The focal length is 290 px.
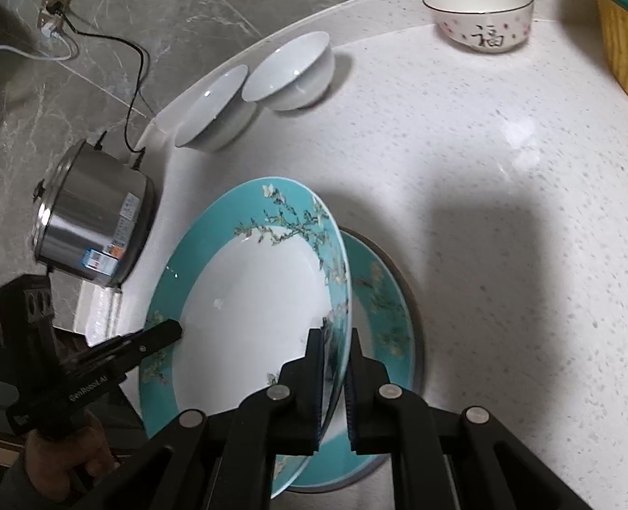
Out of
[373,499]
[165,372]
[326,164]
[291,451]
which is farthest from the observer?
[326,164]

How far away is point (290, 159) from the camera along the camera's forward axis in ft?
0.930

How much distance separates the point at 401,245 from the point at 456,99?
5.54 inches

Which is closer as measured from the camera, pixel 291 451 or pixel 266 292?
pixel 291 451

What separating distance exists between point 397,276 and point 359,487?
0.145 m

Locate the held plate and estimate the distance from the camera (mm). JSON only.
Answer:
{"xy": [245, 314], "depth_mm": 178}

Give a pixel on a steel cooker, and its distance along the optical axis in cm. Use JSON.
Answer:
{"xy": [93, 226], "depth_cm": 36.4}

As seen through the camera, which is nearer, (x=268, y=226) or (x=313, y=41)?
(x=268, y=226)

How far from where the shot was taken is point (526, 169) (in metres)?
0.145

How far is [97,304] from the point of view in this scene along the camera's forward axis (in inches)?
19.00

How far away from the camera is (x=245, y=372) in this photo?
6.44 inches

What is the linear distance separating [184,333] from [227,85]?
0.381 m

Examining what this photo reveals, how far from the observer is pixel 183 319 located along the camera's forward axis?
0.714 feet

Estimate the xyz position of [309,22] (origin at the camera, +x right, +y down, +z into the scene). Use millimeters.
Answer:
(-12, -319, 295)

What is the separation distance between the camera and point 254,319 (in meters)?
0.172

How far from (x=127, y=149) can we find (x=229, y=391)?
2.343 feet

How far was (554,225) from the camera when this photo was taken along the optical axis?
4.96 inches

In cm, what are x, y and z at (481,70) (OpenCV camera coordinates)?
(14.9, -17.1, 18.6)

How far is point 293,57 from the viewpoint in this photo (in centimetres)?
29.1
